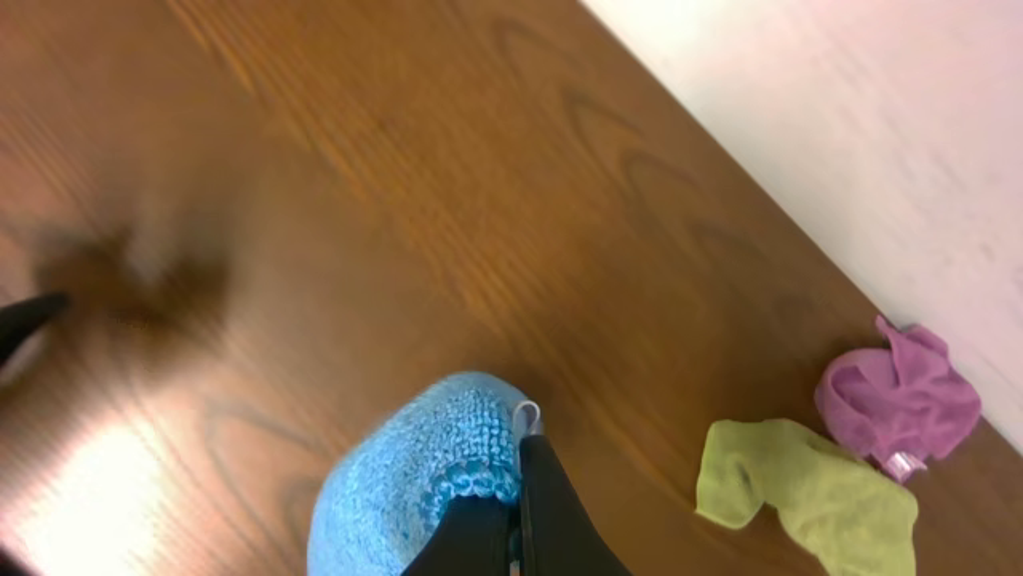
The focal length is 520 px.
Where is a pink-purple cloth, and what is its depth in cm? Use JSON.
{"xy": [897, 400], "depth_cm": 53.7}
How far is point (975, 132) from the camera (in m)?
0.434
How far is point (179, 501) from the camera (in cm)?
42.1
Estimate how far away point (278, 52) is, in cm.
50.5
